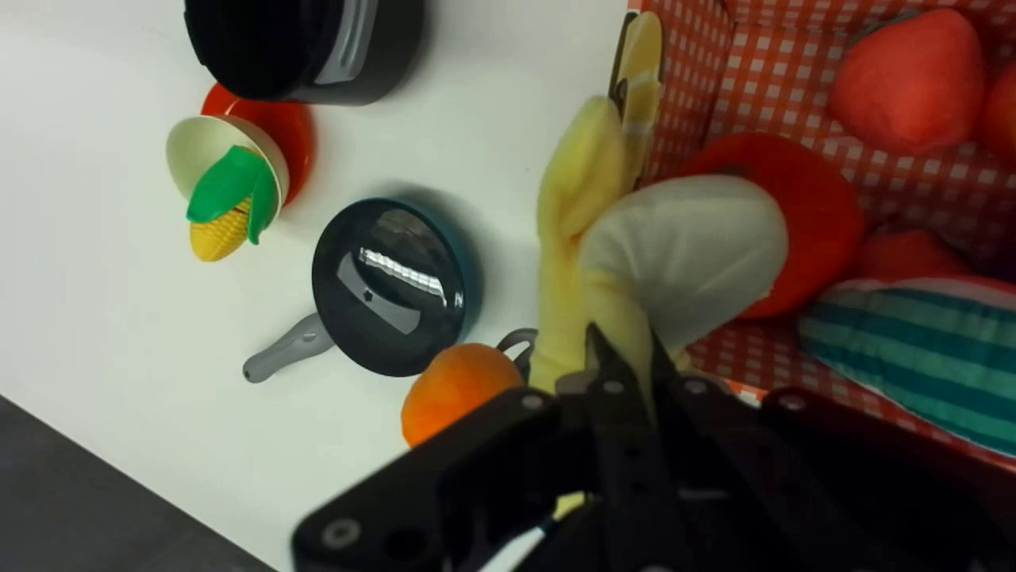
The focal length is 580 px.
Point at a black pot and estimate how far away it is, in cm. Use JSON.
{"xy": [329, 60], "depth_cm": 28.7}
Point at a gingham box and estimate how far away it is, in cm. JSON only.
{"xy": [752, 50], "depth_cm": 29.0}
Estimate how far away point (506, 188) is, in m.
0.36
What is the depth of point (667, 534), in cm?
7.7
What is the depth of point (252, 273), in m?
0.45
